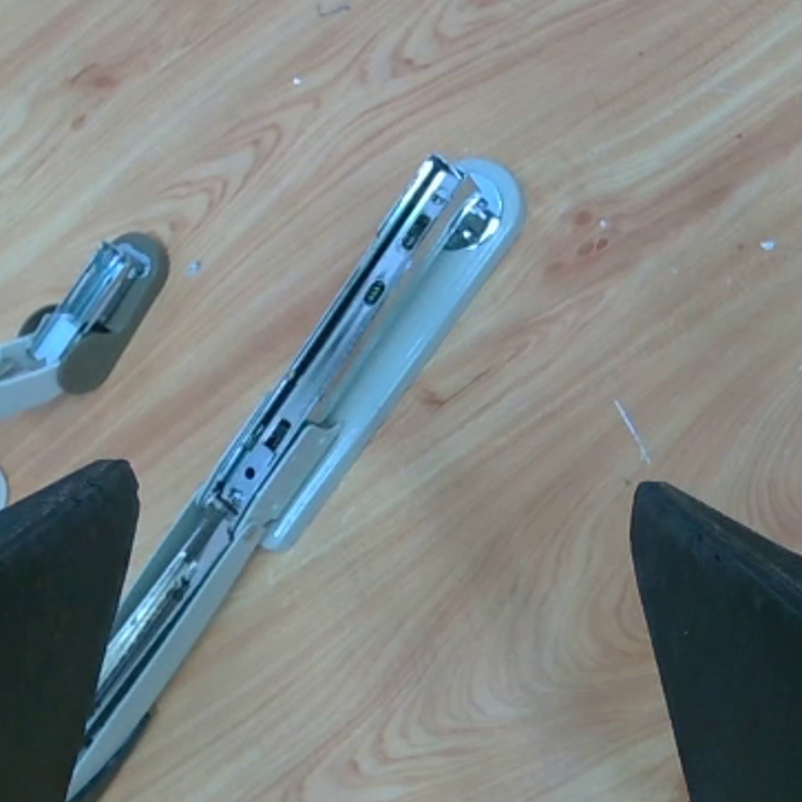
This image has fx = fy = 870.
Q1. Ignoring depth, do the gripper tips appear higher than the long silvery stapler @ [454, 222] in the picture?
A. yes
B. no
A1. B

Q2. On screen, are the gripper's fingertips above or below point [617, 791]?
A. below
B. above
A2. B

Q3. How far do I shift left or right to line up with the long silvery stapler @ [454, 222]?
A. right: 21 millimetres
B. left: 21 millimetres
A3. A

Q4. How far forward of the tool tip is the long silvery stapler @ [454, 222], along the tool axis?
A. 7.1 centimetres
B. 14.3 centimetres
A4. B

